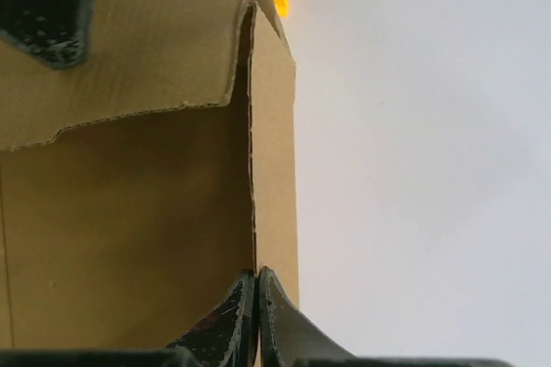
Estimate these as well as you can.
The approach-axis offset between the TCP and the cardboard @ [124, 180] is 7.0 cm.
The left/right displacement of the cardboard relative to the tool tip is 7.3 cm left.
